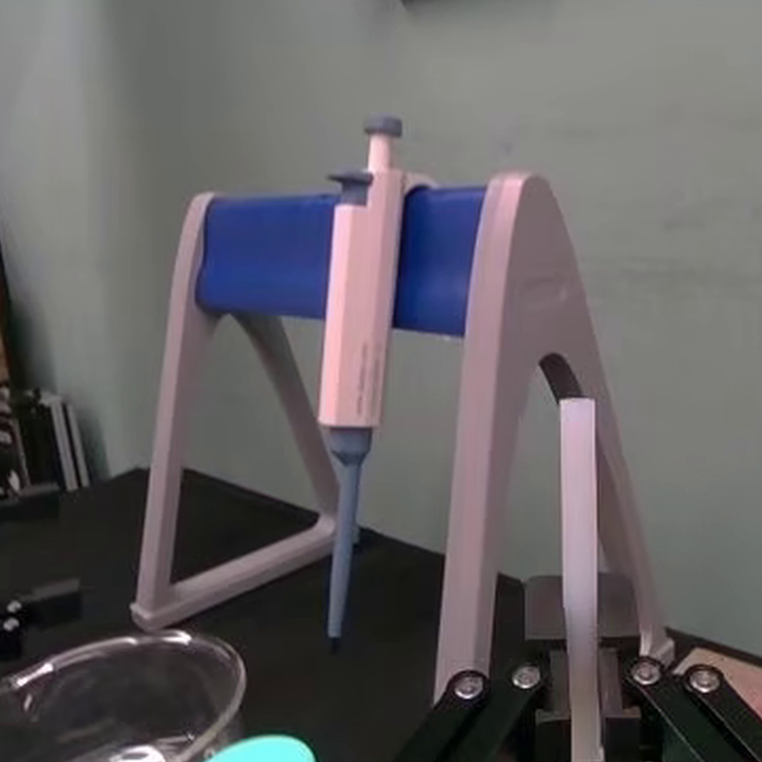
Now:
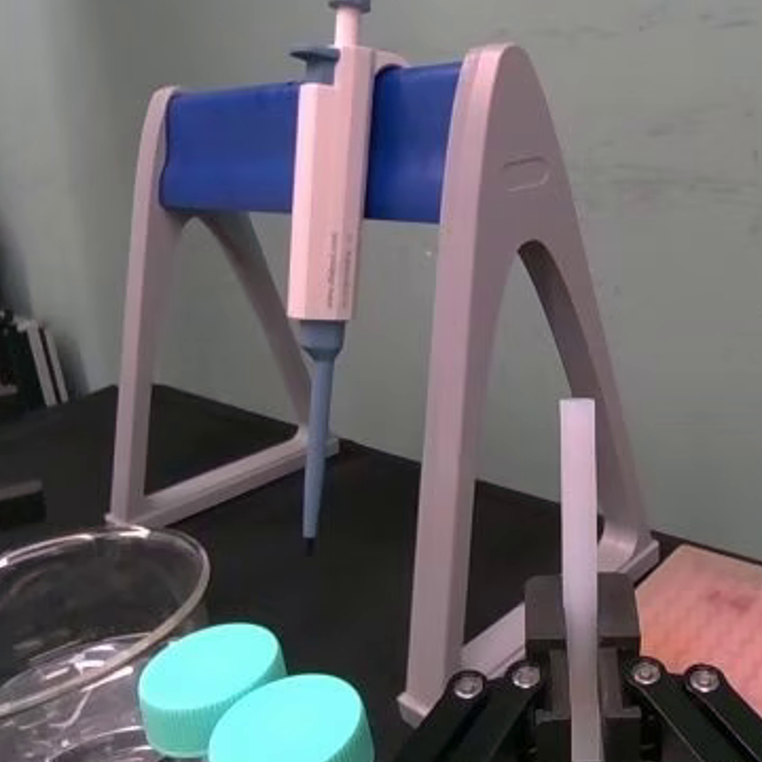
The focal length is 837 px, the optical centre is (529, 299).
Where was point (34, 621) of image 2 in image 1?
[77, 722]
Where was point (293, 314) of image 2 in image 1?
[323, 419]
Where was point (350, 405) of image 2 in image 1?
[367, 486]
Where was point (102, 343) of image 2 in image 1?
[123, 421]
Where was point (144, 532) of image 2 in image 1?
[185, 638]
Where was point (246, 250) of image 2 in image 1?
[274, 345]
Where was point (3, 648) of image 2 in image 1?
[46, 747]
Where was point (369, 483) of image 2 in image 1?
[391, 575]
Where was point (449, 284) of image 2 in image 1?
[473, 396]
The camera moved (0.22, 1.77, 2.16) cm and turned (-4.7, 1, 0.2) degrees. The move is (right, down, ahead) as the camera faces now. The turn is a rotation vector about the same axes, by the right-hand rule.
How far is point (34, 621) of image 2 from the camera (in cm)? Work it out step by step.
In image 1: (77, 722)
Lens distortion: small
With the camera's turn undone = (77, 722) rotated by (4.7, -1, -0.2) degrees = (76, 644)
Parallax in x = 76 - 34 = 42 px
Pixels from centre = 76 - 529 = -453 px
Depth = (focal length × move right - pixels from centre × move ahead) / parallax = (837 × 0.22 - (-453) × 2.16) / 42 = (184.14 - (-978.48)) / 42 = 1162.62 / 42 = 27.7 cm
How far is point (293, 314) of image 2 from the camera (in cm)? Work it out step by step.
In image 1: (323, 419)
Lens distortion: small
With the camera's turn undone = (323, 419) rotated by (4.7, -1, -0.2) degrees = (310, 351)
Parallax in y = 351 - 314 = 37 px
Pixels from centre = 351 - 299 = 52 px
Depth = (focal length × move down - pixels from centre × move ahead) / parallax = (837 × 1.77 - 52 × 2.16) / 37 = (1481.49 - 112.32) / 37 = 1369.17 / 37 = 37.0 cm
